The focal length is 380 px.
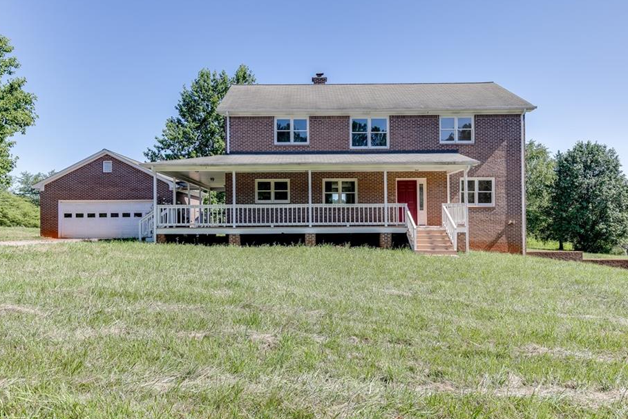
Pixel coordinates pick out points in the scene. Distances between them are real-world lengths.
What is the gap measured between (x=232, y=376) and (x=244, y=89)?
19263 mm

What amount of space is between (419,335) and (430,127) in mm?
14776

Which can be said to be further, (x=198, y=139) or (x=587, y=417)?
(x=198, y=139)

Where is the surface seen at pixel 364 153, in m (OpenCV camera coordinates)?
(2.25, -2.51, 17.30)

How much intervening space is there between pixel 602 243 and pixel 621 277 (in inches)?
780

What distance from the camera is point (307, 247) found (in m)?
13.8

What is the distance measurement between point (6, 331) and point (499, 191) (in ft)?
59.0

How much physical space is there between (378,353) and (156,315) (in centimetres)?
299

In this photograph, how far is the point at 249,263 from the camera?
9973 millimetres

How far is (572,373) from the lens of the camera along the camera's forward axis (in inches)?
146

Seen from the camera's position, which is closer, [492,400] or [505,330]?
[492,400]

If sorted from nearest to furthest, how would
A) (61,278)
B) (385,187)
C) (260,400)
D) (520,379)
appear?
(260,400)
(520,379)
(61,278)
(385,187)

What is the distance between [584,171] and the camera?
28.2 meters

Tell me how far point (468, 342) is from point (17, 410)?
4.34 m

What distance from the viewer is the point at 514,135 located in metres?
17.7

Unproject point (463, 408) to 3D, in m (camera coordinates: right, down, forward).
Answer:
(1.15, 1.53, 2.93)

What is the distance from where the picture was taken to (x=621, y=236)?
2641cm

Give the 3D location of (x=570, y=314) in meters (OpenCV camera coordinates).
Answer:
(3.99, 1.63, 6.06)

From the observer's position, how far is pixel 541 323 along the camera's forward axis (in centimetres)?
539

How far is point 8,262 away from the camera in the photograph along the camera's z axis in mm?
8503

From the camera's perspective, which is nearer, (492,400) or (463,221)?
(492,400)

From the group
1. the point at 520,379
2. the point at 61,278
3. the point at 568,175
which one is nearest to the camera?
the point at 520,379

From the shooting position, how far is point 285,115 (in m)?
17.6
